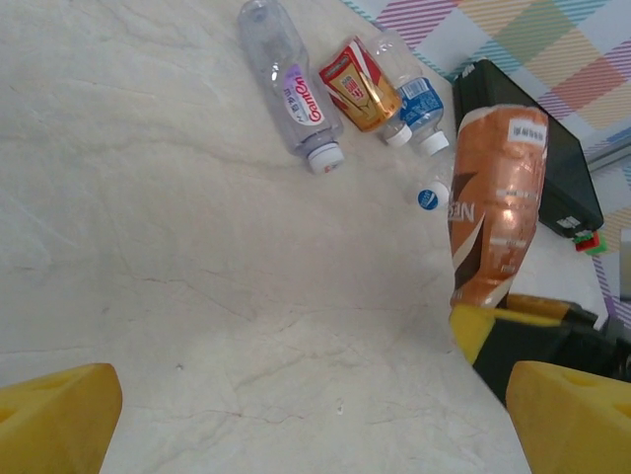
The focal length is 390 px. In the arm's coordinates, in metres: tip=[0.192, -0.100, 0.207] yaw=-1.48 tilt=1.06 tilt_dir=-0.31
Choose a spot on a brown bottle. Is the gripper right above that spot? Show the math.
Brown bottle: at (503, 138)
Spot straight below the gripper: (130, 417)
Error right in the picture ≈ 0.148 m
Error up in the picture ≈ 0.153 m
Picture right, in the arm's axes = (cos(yaw), sin(yaw)) = (cos(-1.48), sin(-1.48)) = (0.091, -0.996)
Picture up, in the arm's axes = (-sin(yaw), cos(yaw)) = (0.996, 0.091)
Move = error right × picture right + error up × picture up = 0.148 × (0.091, -0.996) + 0.153 × (0.996, 0.091) = (0.166, -0.133) m
Goal = tip + move = (0.192, -0.100) + (0.166, -0.133) = (0.358, -0.233) m
Length of the move = √(0.166² + (-0.133)²) = 0.213 m
Lined up (within 0.02 m)? 0.213 ≥ 0.02, so no
